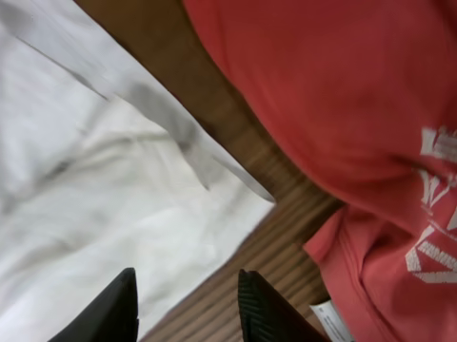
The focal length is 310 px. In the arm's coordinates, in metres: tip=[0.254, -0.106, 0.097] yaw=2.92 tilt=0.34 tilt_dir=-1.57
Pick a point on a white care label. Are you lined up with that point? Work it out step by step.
White care label: pixel (326, 312)
Going straight down, the gripper lands at: (208, 206)
Gap right in the image ≈ 0.077 m
Gap up in the image ≈ -0.067 m
Image right, in the arm's axes = (cos(yaw), sin(yaw)) = (cos(2.92), sin(2.92)) = (-0.976, 0.220)
Image up, in the arm's axes = (-sin(yaw), cos(yaw)) = (-0.220, -0.976)
Move = gap right * image right + gap up * image up = 0.077 * (-0.976, 0.220) + (-0.067) * (-0.220, -0.976) = (-0.060, 0.082) m
Goal = tip + move = (0.254, -0.106) + (-0.060, 0.082) = (0.194, -0.024) m
Distance to move = sqrt((-0.060)^2 + 0.082^2) = 0.102 m
Lined up (within 0.02 m)? 0.102 >= 0.02, so no
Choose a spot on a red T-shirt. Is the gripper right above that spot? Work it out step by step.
Red T-shirt: pixel (364, 75)
Going straight down, the gripper lands at: (208, 206)
Gap right in the image ≈ 0.085 m
Gap up in the image ≈ 0.079 m
Image right, in the arm's axes = (cos(yaw), sin(yaw)) = (cos(2.92), sin(2.92)) = (-0.976, 0.220)
Image up, in the arm's axes = (-sin(yaw), cos(yaw)) = (-0.220, -0.976)
Move = gap right * image right + gap up * image up = 0.085 * (-0.976, 0.220) + 0.079 * (-0.220, -0.976) = (-0.100, -0.058) m
Goal = tip + move = (0.254, -0.106) + (-0.100, -0.058) = (0.154, -0.164) m
Distance to move = sqrt((-0.100)^2 + (-0.058)^2) = 0.116 m
Lined up (within 0.02 m)? 0.116 >= 0.02, so no
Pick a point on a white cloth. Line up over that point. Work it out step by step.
White cloth: pixel (57, 191)
Going straight down, the gripper lands at: (208, 206)
Gap right in the image ≈ -0.103 m
Gap up in the image ≈ 0.008 m
Image right, in the arm's axes = (cos(yaw), sin(yaw)) = (cos(2.92), sin(2.92)) = (-0.976, 0.220)
Image up, in the arm's axes = (-sin(yaw), cos(yaw)) = (-0.220, -0.976)
Move = gap right * image right + gap up * image up = -0.103 * (-0.976, 0.220) + 0.008 * (-0.220, -0.976) = (0.099, -0.030) m
Goal = tip + move = (0.254, -0.106) + (0.099, -0.030) = (0.353, -0.136) m
Distance to move = sqrt(0.099^2 + (-0.030)^2) = 0.103 m
Lined up already (within 0.02 m)? 0.103 >= 0.02, so no
